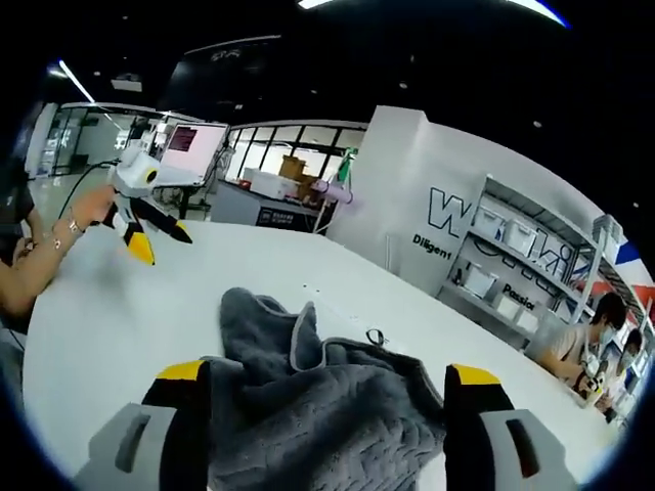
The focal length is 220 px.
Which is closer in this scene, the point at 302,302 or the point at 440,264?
the point at 302,302

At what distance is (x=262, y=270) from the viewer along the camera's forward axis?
526mm

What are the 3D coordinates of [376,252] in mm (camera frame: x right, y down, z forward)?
(662, -142, 2906)

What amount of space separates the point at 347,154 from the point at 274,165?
304.2 cm

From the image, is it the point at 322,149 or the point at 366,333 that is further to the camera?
the point at 322,149

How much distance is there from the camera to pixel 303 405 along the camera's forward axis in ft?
0.481

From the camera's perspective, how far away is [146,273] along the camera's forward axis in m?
0.302

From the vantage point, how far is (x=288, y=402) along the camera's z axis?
0.491 feet

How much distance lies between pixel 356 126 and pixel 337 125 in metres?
0.492

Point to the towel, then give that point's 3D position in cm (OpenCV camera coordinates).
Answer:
[338,394], at (0.9, 11.8, 16.7)

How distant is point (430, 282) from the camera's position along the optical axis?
247.3 cm

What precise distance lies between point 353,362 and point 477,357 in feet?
1.468

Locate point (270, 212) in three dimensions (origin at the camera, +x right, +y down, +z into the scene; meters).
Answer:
(-0.656, -0.578, 2.369)

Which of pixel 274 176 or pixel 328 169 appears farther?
pixel 328 169

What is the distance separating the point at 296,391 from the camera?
160 millimetres

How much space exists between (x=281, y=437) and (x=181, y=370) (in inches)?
4.01

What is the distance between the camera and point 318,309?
1.482 ft

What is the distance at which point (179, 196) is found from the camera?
3361 mm
